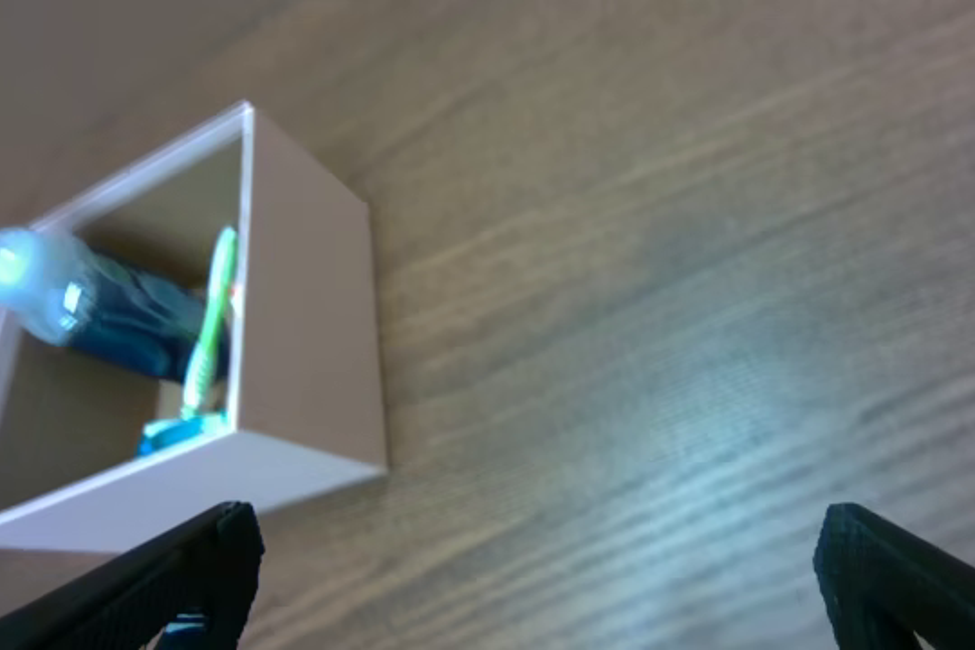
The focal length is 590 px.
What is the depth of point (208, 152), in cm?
33.3
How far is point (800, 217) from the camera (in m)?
0.275
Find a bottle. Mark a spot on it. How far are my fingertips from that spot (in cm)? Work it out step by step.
Where the fingertips would meet: pixel (528, 537), depth ≈ 9.5 cm
Bottle: pixel (94, 306), depth ≈ 31.7 cm
Ahead = object depth − fingertip depth = 31.7 − 9.5 = 22.2 cm
Right of the fingertips ≈ -23.7 cm
Down from the fingertips ≈ -4.4 cm
Straight-line distance = √(ahead² + right² + down²) = √(22.2² + (-23.7)² + (-4.4)²) = 32.8 cm
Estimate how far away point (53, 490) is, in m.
0.322
